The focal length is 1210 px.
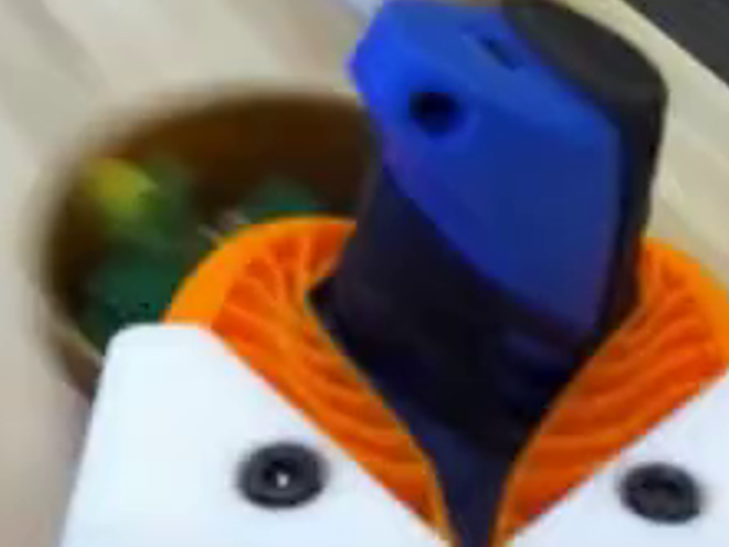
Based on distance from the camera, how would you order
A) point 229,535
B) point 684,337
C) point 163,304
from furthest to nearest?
point 163,304
point 684,337
point 229,535

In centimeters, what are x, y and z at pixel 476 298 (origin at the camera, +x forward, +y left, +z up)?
(15.0, -1.4, -0.3)

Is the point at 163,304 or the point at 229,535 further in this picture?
the point at 163,304

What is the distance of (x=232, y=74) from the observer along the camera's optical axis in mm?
566

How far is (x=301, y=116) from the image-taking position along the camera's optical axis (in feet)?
1.384

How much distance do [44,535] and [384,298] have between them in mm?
283

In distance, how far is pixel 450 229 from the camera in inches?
5.81

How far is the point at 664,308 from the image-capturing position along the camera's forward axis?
14.9 centimetres

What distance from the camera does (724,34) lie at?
202.7 centimetres

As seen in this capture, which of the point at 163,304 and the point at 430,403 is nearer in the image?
the point at 430,403

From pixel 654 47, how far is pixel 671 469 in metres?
0.520

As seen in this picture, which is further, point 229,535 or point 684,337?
point 684,337

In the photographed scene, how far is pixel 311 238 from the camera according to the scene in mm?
163

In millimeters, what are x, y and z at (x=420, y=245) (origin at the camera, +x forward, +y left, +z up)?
(149, -7, 4)

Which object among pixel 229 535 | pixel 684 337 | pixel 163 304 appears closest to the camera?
pixel 229 535

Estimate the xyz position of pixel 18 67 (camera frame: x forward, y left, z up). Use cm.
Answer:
(55.3, 15.6, 9.4)

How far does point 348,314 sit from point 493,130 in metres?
0.031

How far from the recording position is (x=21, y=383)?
0.440 m

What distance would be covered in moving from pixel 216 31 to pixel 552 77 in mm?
462

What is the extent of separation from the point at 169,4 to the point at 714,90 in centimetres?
27.6

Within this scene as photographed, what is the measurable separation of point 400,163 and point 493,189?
0.012 m

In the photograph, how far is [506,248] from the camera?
147 mm

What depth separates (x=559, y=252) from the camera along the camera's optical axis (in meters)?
0.146
